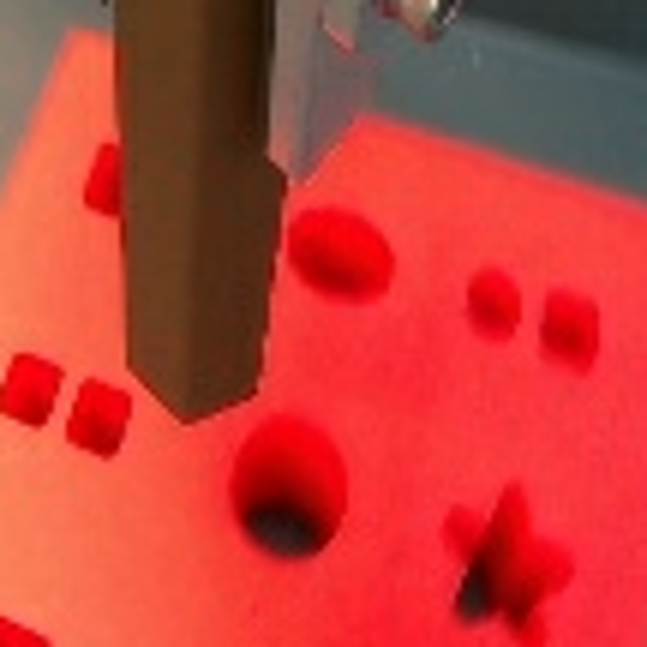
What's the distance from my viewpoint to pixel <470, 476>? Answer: Approximately 30.4 centimetres.
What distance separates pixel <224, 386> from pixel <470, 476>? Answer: I get 13.3 centimetres.
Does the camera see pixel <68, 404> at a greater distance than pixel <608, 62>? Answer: No.
